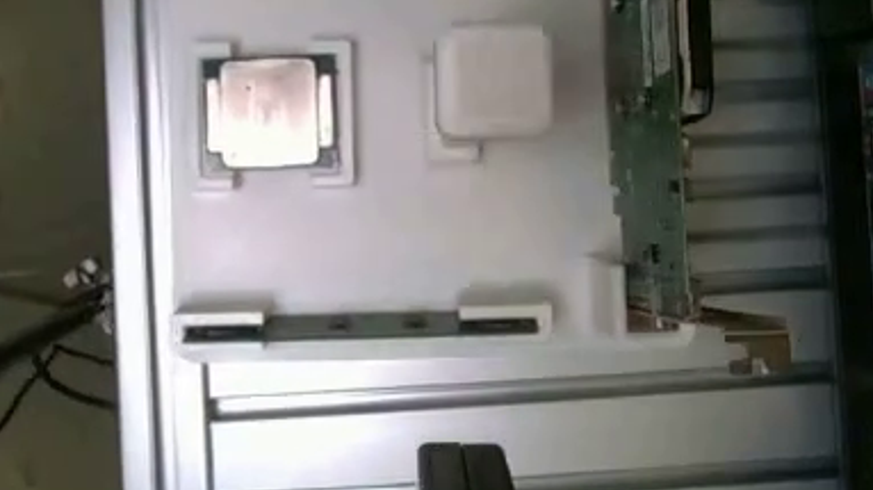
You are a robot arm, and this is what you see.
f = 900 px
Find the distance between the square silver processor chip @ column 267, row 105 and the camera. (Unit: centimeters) 34.8 centimeters
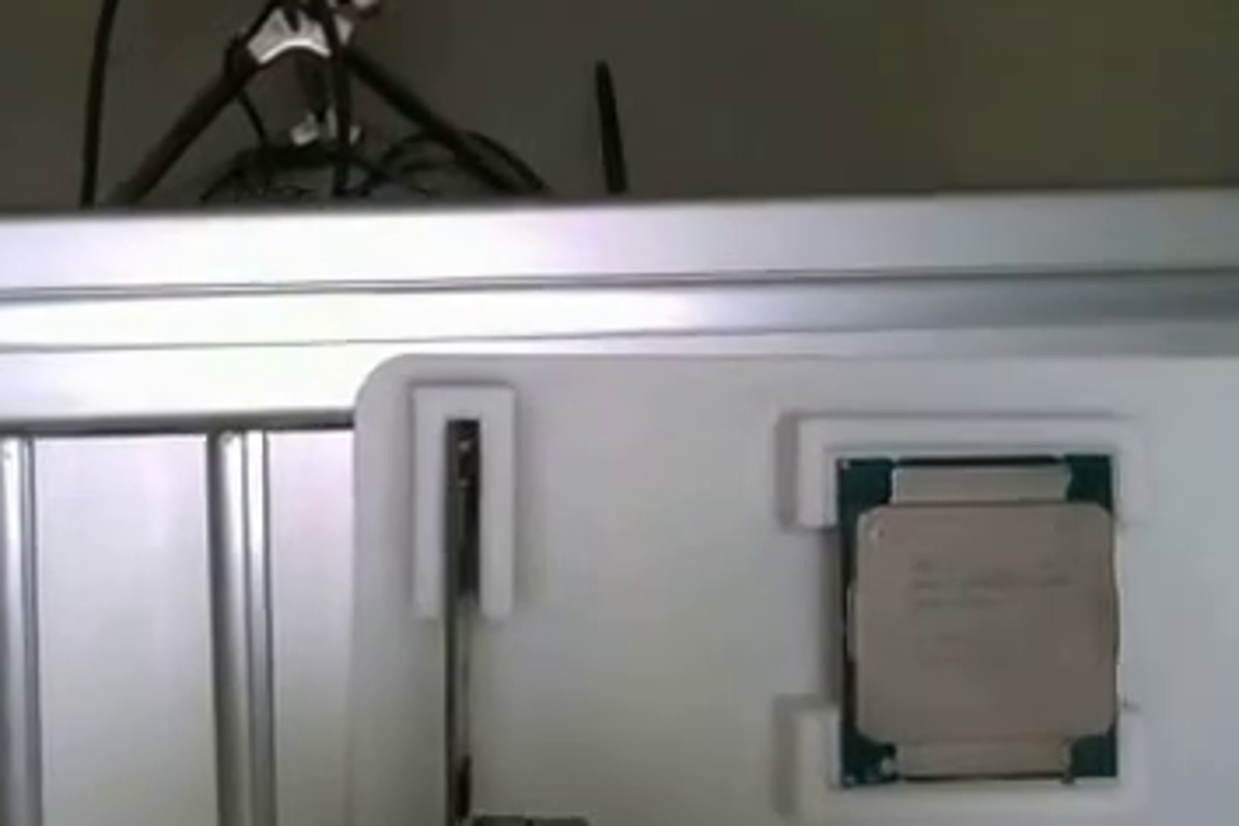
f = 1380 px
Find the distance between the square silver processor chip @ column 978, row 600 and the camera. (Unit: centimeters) 21.5 centimeters
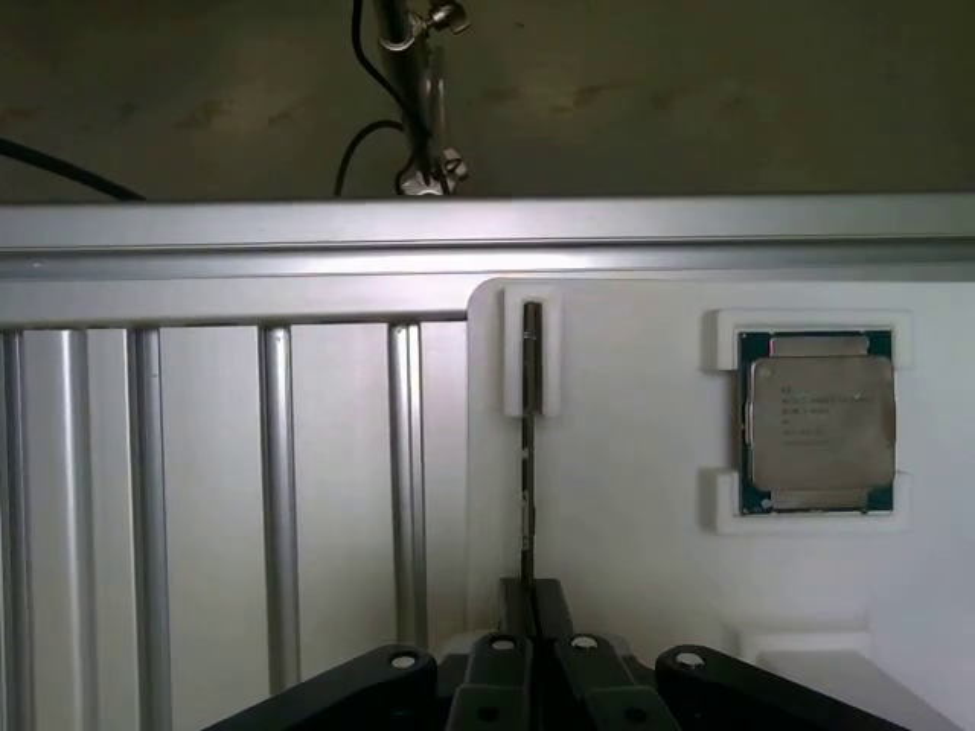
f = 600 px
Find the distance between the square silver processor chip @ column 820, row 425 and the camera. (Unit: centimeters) 16.7 centimeters
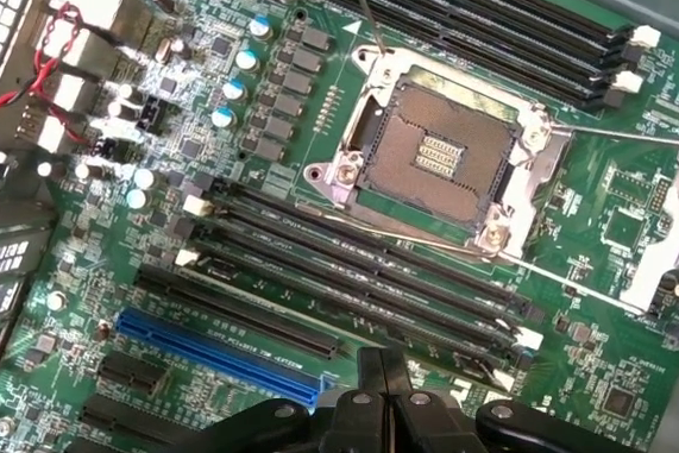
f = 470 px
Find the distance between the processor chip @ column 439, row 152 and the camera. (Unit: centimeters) 21.0 centimeters
